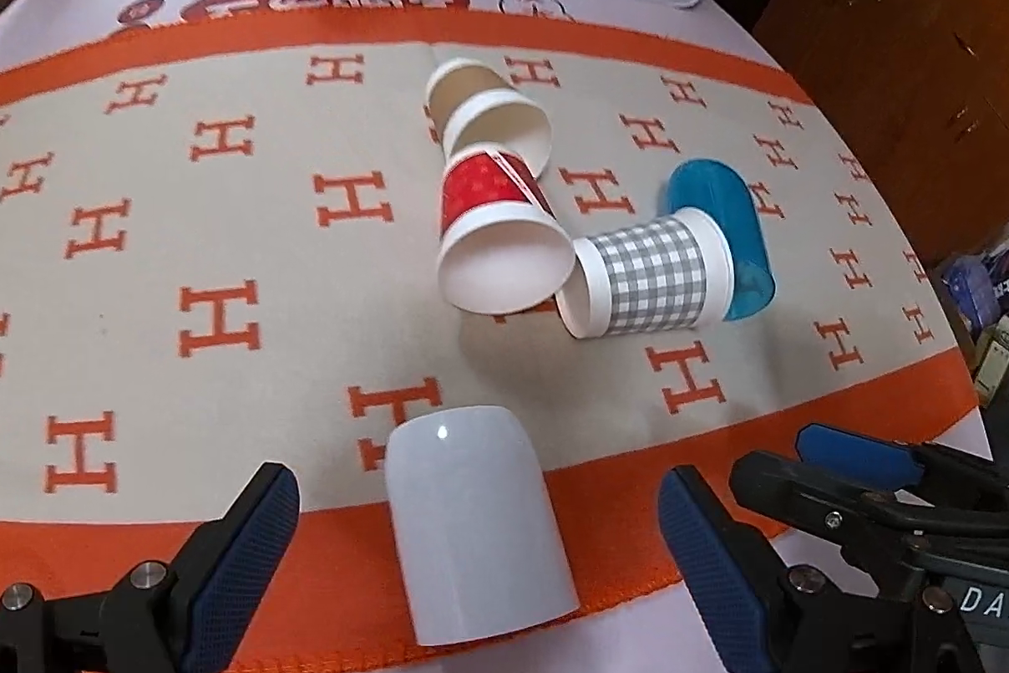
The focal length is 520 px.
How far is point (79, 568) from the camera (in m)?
0.175
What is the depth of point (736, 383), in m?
0.299
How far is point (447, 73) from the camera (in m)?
0.313
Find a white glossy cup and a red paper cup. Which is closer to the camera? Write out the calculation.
White glossy cup: at (485, 569), depth: about 17.2 cm
Red paper cup: at (504, 256), depth: about 25.7 cm
Comparison: 17.2 < 25.7
Closer to the camera: white glossy cup
